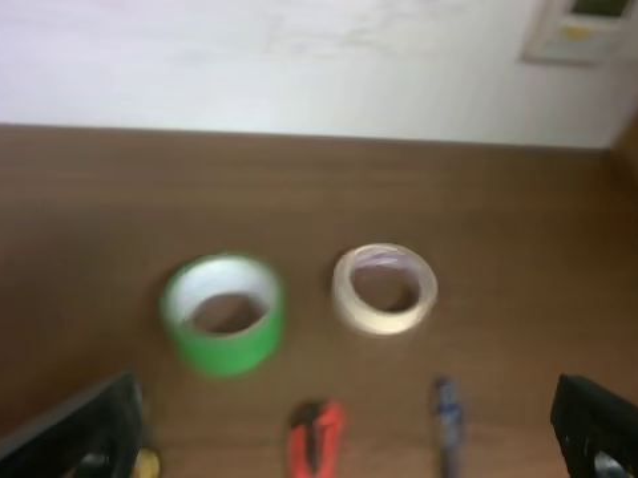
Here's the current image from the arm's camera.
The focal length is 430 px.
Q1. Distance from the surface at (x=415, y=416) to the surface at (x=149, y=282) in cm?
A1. about 26.9cm

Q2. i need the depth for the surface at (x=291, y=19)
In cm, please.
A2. about 49.5cm

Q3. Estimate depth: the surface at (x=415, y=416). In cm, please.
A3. about 34.6cm

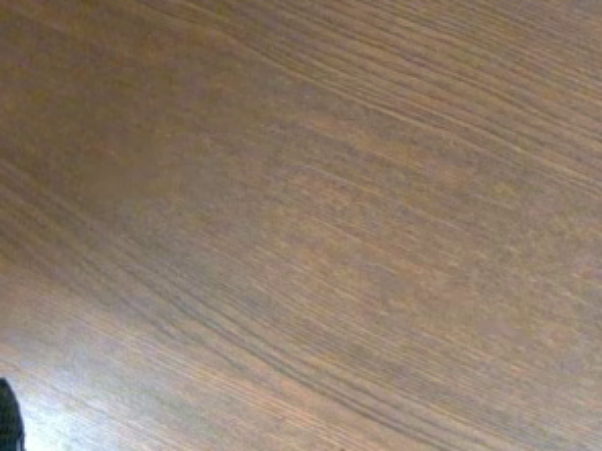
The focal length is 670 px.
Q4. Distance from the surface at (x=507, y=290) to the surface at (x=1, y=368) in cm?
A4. about 30.6cm

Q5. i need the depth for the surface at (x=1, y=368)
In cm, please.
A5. about 42.4cm

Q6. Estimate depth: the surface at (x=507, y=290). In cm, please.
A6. about 35.8cm

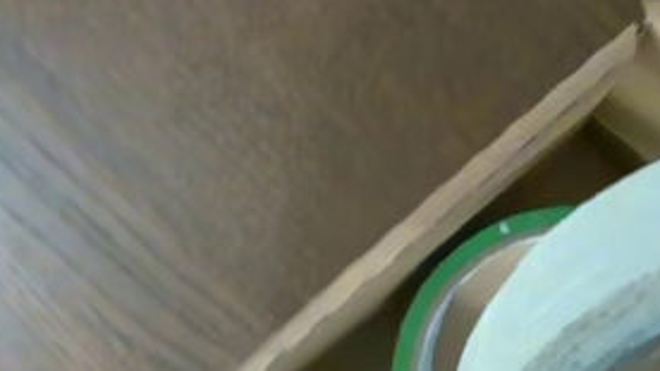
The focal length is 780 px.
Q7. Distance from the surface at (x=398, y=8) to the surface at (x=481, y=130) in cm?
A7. about 4.8cm

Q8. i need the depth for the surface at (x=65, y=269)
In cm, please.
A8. about 26.3cm

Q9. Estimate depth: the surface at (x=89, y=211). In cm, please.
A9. about 26.3cm

